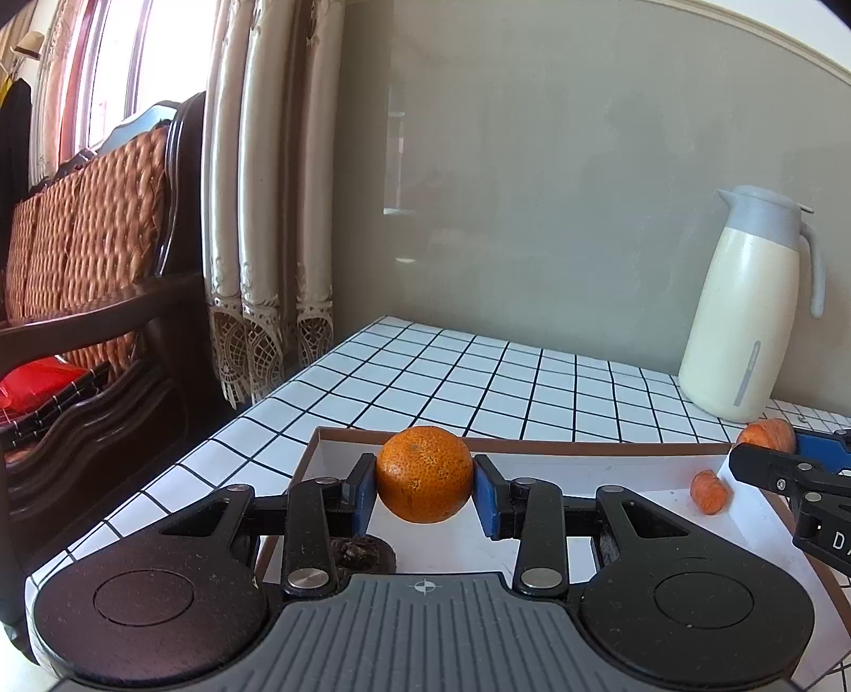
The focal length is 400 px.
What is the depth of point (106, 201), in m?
0.57
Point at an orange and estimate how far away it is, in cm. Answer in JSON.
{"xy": [424, 469], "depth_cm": 13.0}
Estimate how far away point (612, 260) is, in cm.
48.0
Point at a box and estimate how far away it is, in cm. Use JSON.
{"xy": [580, 464], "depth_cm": 25.4}
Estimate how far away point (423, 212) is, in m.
0.55
